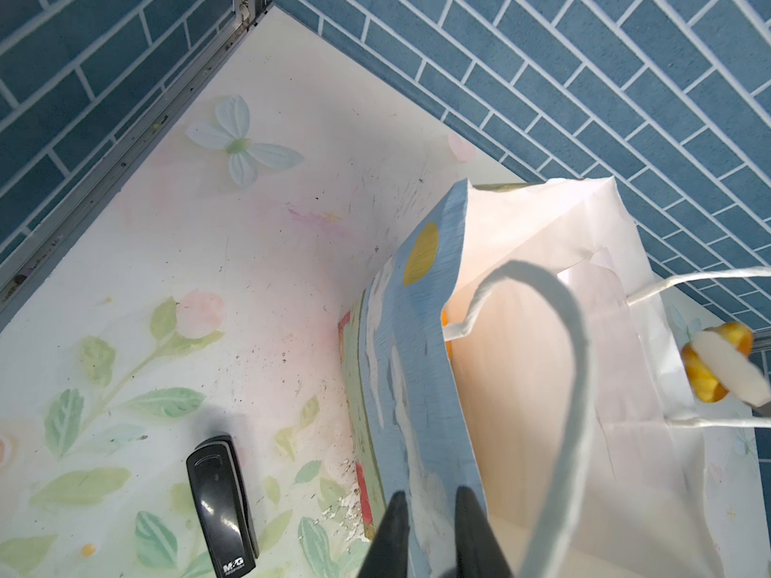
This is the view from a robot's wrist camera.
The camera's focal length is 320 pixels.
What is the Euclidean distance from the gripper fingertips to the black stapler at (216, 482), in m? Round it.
0.25
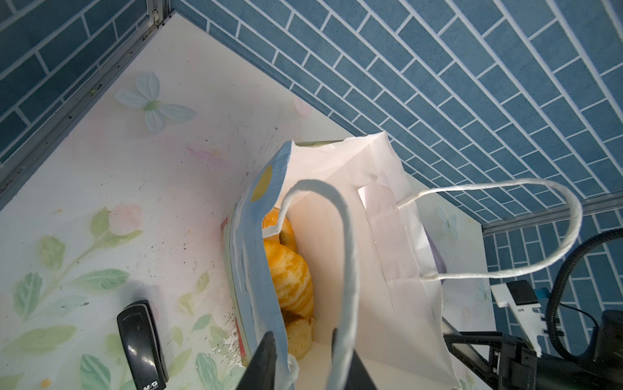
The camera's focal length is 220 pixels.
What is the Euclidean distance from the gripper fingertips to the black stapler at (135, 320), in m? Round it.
0.27
